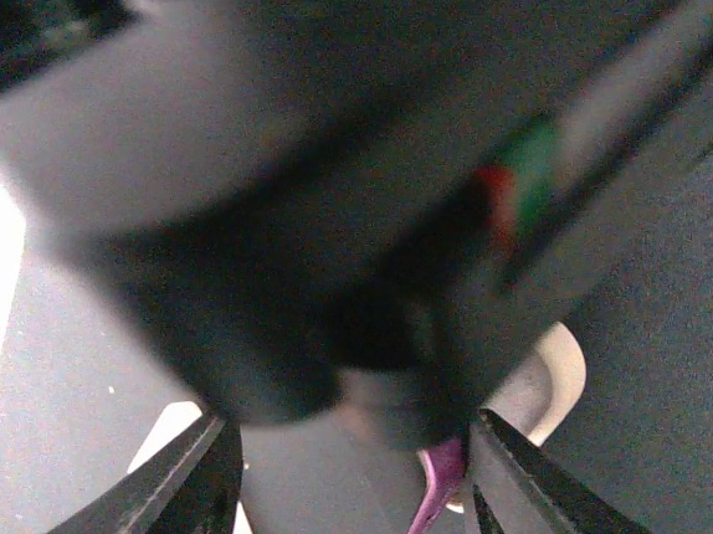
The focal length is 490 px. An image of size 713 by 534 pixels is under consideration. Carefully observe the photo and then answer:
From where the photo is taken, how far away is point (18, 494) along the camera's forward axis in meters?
0.44

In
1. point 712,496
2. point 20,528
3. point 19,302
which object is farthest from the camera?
point 19,302

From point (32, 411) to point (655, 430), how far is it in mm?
491

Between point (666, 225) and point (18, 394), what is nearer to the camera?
point (666, 225)

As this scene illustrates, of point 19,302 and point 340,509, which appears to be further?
point 19,302

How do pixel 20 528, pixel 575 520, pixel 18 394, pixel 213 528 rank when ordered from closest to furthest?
pixel 575 520, pixel 213 528, pixel 20 528, pixel 18 394

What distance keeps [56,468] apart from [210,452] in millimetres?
387

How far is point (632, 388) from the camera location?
0.12m

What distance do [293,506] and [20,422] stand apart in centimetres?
39.5

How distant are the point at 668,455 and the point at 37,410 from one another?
18.77 inches

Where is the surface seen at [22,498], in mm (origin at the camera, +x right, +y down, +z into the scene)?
(-298, 207, 427)

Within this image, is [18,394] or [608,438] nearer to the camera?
[608,438]

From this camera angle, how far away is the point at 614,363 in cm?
12.2

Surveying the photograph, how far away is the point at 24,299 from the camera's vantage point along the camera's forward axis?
1.604 feet

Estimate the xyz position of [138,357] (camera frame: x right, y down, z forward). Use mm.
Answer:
(-135, 56, 298)

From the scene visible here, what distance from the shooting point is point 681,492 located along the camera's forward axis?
0.11 metres

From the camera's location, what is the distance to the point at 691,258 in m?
0.11

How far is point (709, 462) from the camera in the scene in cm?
10.7

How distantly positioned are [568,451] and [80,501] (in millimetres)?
349

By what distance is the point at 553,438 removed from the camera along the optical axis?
5.12 inches

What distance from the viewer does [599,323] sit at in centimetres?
12.5

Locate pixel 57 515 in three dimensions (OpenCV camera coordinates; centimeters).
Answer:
(-22.7, 19.0, 36.4)

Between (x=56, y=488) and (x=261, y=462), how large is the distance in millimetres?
266
